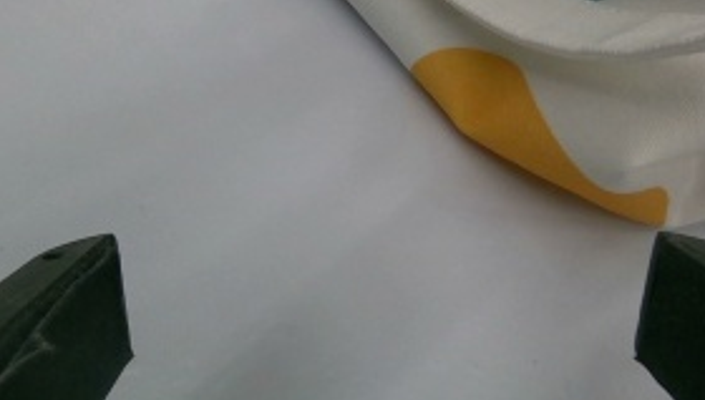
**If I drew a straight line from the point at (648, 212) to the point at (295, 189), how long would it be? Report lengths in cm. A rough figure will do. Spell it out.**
Eleven centimetres.

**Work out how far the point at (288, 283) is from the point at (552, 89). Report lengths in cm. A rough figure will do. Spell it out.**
Nine centimetres.

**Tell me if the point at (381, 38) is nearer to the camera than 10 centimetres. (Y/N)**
N.

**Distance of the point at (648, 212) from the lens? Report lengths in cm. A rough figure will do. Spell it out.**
Seventeen centimetres.

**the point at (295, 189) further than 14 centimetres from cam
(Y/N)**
Y.

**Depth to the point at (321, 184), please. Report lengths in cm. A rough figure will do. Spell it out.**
Eighteen centimetres.

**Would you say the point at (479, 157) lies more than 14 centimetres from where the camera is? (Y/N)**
Y.

